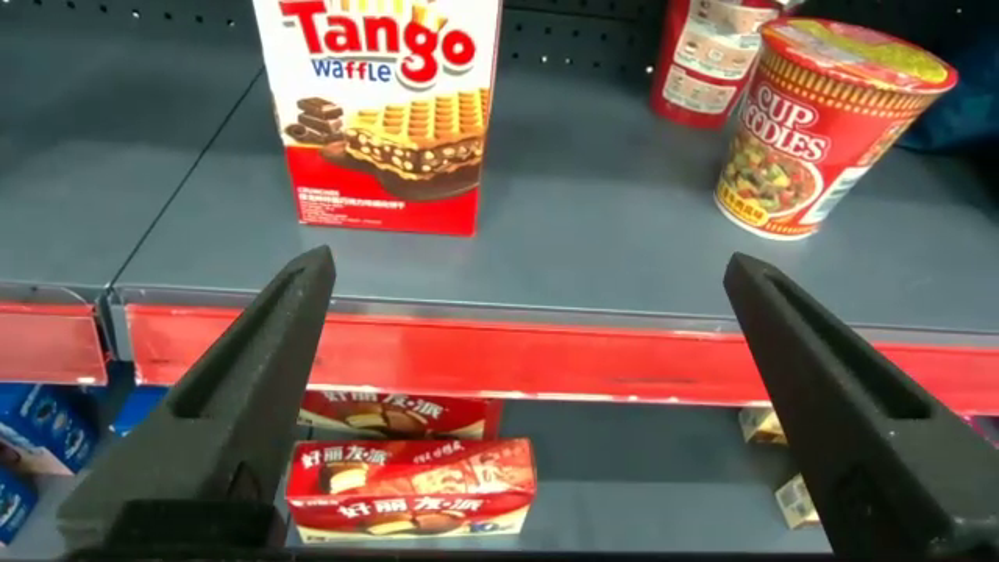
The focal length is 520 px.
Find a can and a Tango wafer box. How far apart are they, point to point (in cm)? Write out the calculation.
Can: pixel (845, 85), depth ≈ 25.5 cm
Tango wafer box: pixel (380, 63), depth ≈ 22.7 cm
Difference in the image plane ≈ 22.4 cm
Depth difference = 25.5 − 22.7 = 2.8 cm
Total distance = √(difference in the image plane² + depth difference²) = √(22.4² + 2.8²) = 22.6 cm
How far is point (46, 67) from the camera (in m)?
0.378
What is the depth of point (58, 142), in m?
0.315
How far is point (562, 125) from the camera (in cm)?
41.0
